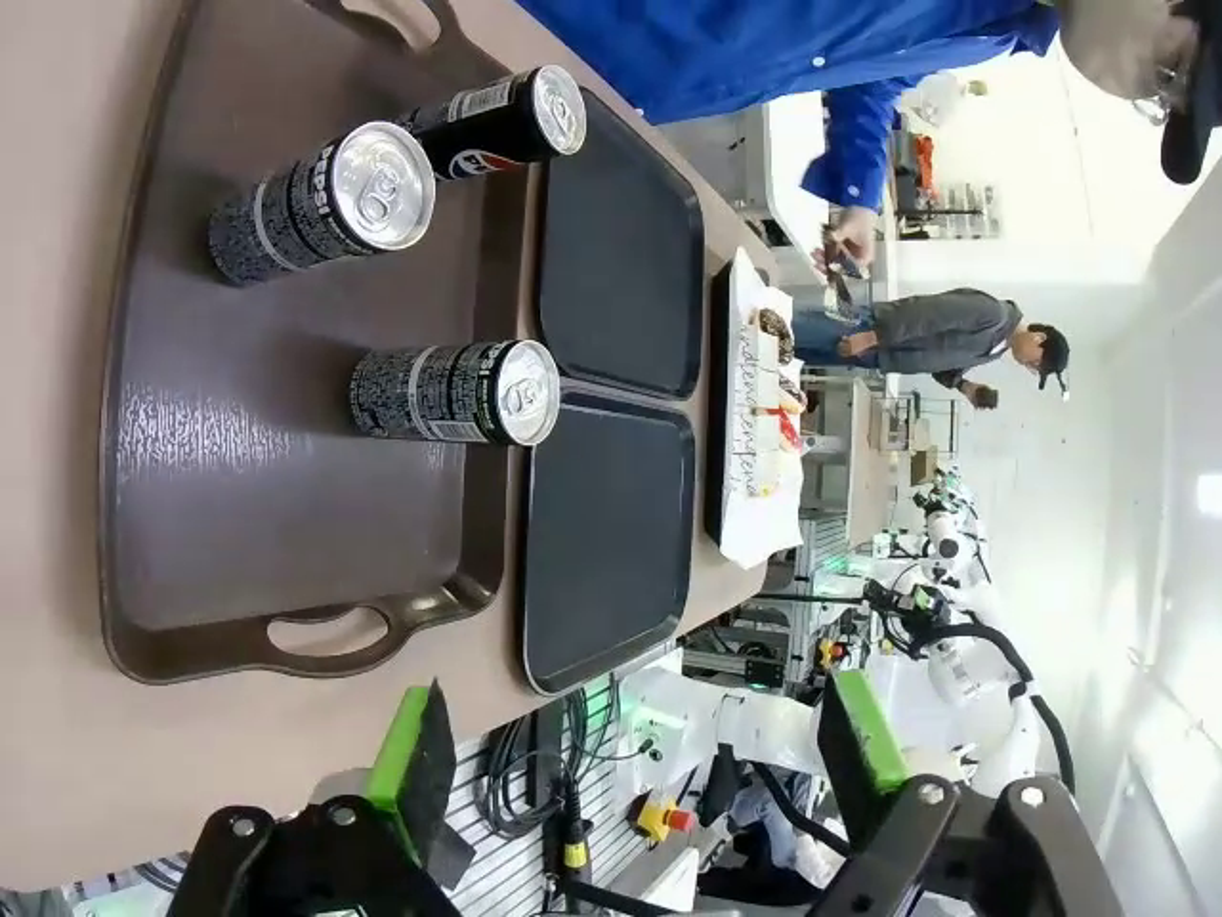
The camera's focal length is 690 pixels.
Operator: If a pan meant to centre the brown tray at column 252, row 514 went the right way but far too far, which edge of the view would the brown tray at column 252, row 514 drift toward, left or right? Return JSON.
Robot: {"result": "right"}
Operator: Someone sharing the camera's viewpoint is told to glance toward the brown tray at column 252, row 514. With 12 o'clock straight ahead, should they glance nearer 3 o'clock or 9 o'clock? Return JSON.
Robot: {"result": "9 o'clock"}
